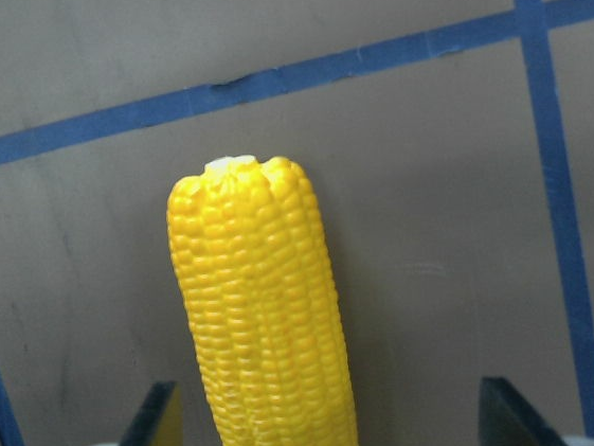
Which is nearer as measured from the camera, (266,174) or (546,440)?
(546,440)

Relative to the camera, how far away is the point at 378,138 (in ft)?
0.601

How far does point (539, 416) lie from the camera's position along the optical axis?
4.82 inches

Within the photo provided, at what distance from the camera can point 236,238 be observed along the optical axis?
145mm

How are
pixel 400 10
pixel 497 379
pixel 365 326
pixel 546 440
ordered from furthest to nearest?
pixel 365 326 > pixel 400 10 > pixel 497 379 > pixel 546 440

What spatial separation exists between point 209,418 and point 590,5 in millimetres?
214

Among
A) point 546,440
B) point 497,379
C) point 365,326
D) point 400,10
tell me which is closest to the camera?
point 546,440

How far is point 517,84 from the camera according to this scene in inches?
7.04

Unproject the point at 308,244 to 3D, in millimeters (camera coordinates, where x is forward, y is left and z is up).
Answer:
(154, -4, -7)

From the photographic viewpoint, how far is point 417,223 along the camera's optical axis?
188 millimetres

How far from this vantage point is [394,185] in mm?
186

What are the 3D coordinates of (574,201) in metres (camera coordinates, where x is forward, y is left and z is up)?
(0.185, -0.104, 0.008)

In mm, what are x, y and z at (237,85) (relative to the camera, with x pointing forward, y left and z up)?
(181, 22, 51)

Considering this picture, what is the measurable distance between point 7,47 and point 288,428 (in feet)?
0.558

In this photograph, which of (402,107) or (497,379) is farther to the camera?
(402,107)

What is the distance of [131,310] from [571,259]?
0.173 m

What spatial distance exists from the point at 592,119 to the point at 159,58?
6.35 inches

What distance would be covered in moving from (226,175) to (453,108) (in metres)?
0.090

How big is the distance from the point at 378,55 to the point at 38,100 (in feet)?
0.422

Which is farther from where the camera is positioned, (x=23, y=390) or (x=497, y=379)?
(x=23, y=390)

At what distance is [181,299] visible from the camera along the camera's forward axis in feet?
0.641

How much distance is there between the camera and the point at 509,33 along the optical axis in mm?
176

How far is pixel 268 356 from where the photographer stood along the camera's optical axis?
15.2cm
